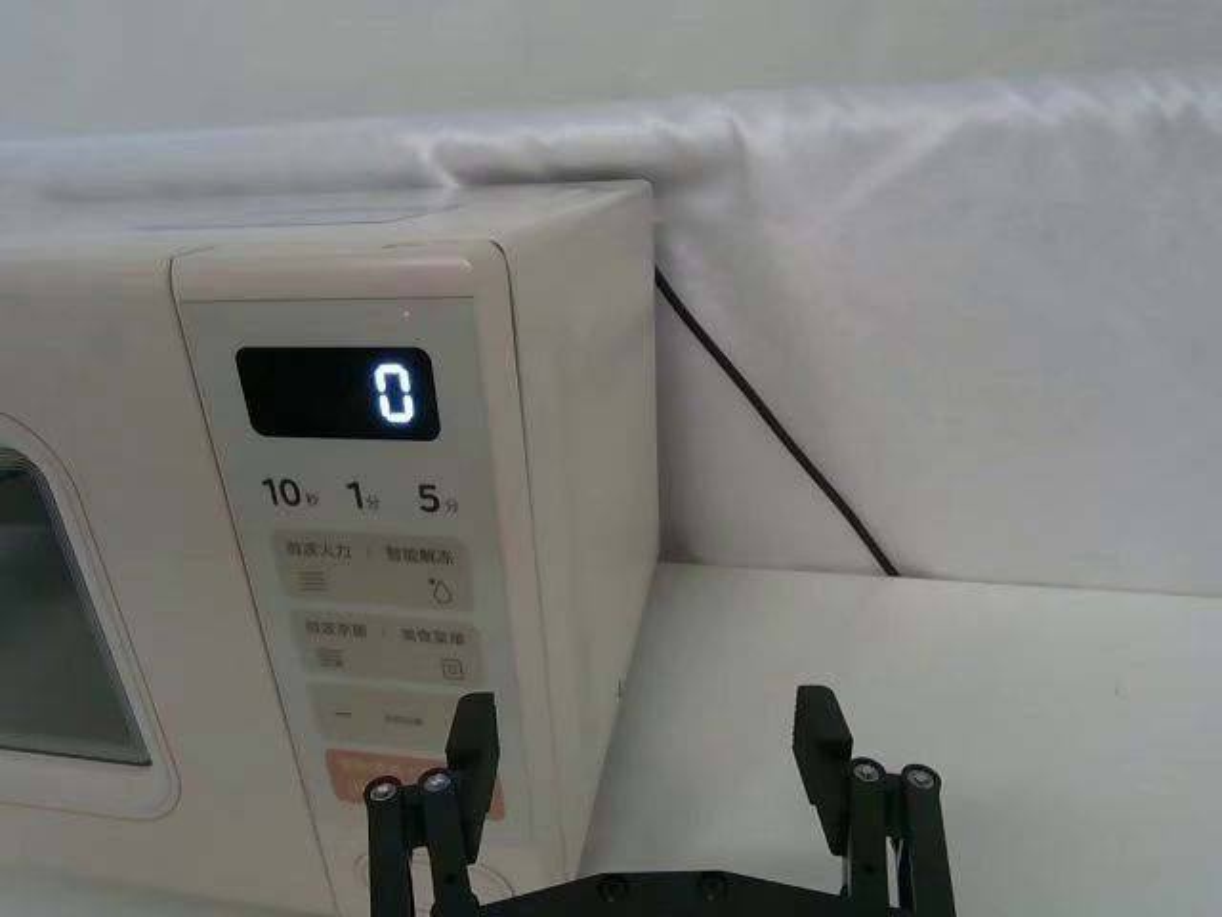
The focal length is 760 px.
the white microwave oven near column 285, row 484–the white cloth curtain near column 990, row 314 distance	377 millimetres
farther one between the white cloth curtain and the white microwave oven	The white cloth curtain
